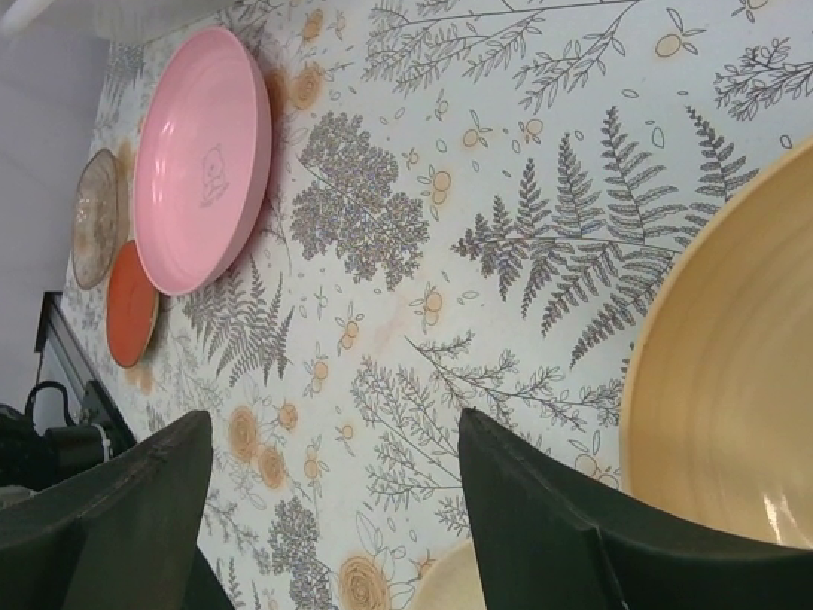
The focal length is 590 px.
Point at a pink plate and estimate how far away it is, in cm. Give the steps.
Position in the image: (201, 170)
Edges: (176, 294), (229, 33)
Apparent span = √((229 − 176)² + (294 − 33)²) = 266 px
Physical span ≈ 19.2 cm
Depth = focal length × physical span ÷ apparent span = 590 × 19.2 ÷ 266 = 42.6 cm
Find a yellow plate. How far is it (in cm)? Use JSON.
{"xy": [718, 414], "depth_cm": 18.7}
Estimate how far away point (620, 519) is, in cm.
7.8
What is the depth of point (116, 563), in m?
0.086
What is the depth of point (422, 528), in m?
0.291
